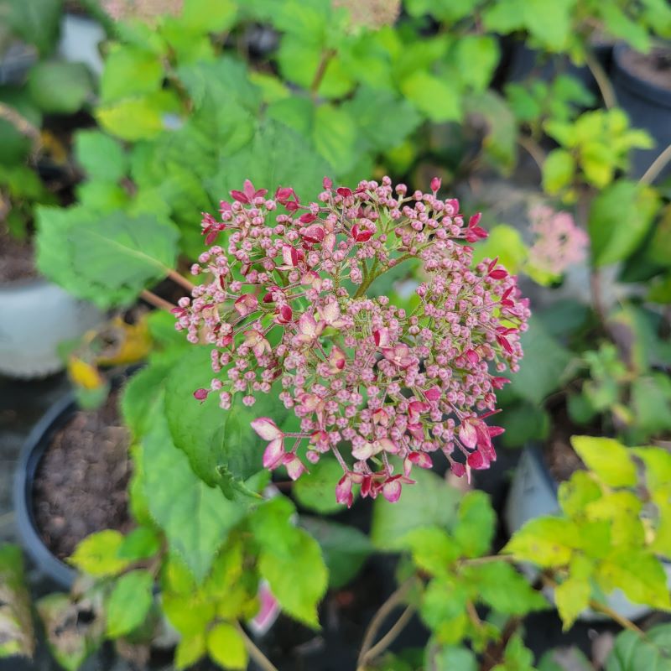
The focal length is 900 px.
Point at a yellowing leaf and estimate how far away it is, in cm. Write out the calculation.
Pixel: (606, 460)
Edge pixels: (573, 436), (636, 481)
Apparent span = √((636 − 573)² + (481 − 436)²) = 77 px
Real span ≈ 4.2 cm
Distance = focal length × real span / apparent span = 900 × 4.2 / 77 = 49.1 cm
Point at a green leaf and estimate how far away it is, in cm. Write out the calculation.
Pixel: (184, 500)
Edge pixels: (153, 411), (211, 564)
Apparent span = √((211 − 153)² + (564 − 411)²) = 164 px
Real span ≈ 8.1 cm
Distance = focal length × real span / apparent span = 900 × 8.1 / 164 = 44.5 cm
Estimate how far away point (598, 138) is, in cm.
71.5
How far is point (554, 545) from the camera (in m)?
0.486
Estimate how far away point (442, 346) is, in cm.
39.2
